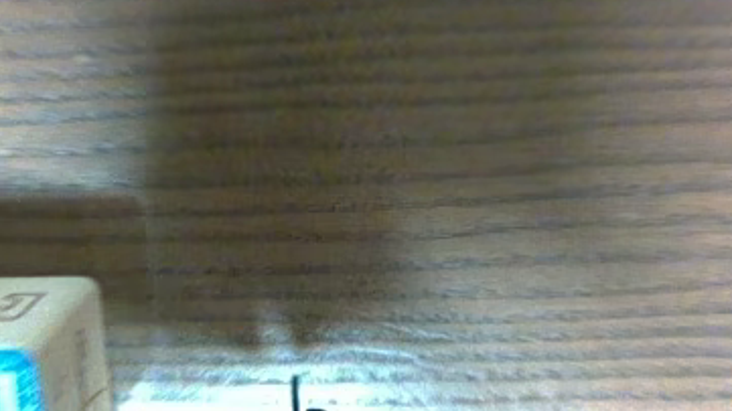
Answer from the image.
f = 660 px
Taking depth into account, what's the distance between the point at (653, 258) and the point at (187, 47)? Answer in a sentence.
The straight-line distance between the point at (653, 258) and the point at (187, 47) is 8.3 cm.

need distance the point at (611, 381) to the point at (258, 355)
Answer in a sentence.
Measured point to point, the point at (611, 381) and the point at (258, 355) are 6.1 cm apart.

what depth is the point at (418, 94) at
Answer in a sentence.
Looking through the camera, the point at (418, 94) is about 10.6 cm away.

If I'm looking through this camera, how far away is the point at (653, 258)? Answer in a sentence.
The picture puts the point at (653, 258) at a depth of 11.6 cm.

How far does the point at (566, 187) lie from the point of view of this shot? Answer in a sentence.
The point at (566, 187) lies at roughly 11.2 cm from the camera.

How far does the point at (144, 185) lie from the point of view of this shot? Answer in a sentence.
The range from the camera to the point at (144, 185) is 10.3 cm.

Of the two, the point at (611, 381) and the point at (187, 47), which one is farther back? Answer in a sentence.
Between the point at (611, 381) and the point at (187, 47), the object deeper in the scene is the point at (611, 381).

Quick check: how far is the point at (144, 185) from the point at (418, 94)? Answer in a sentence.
Between the point at (144, 185) and the point at (418, 94), the distance is 4.6 cm.

